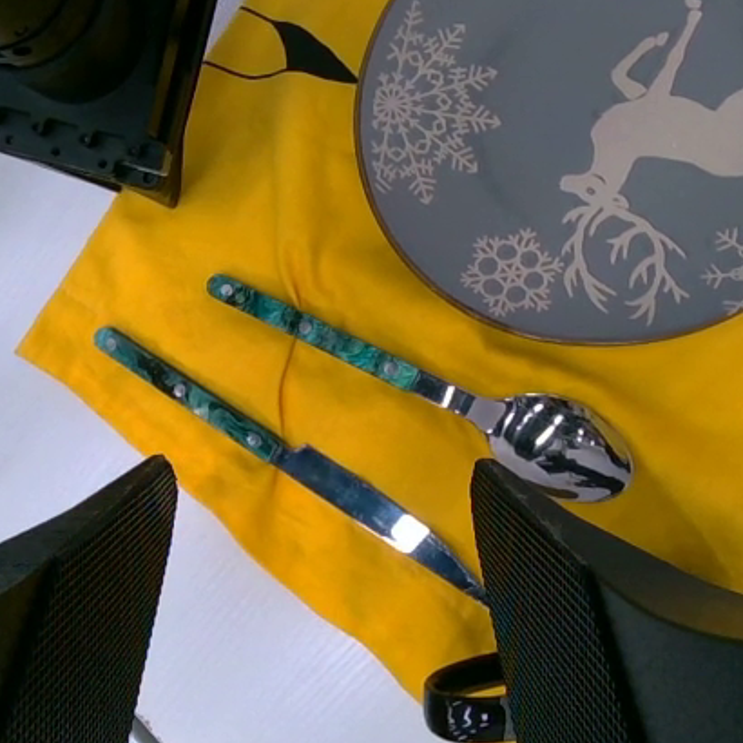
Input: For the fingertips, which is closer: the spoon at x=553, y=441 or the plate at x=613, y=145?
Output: the spoon
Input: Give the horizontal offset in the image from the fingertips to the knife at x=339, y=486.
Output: 0.6 centimeters to the right
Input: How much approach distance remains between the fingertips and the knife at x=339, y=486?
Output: 9.3 centimeters
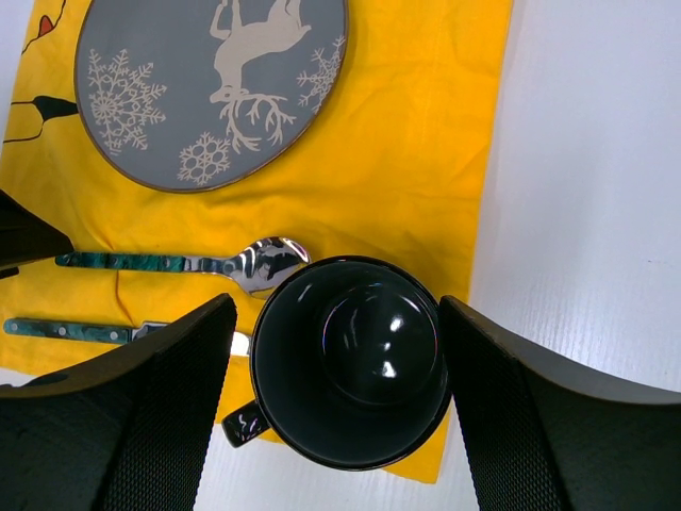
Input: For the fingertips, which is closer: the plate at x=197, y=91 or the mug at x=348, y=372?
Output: the mug
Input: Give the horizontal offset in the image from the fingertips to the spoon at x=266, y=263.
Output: 4.6 centimeters to the left
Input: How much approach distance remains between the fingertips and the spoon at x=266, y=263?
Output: 8.5 centimeters
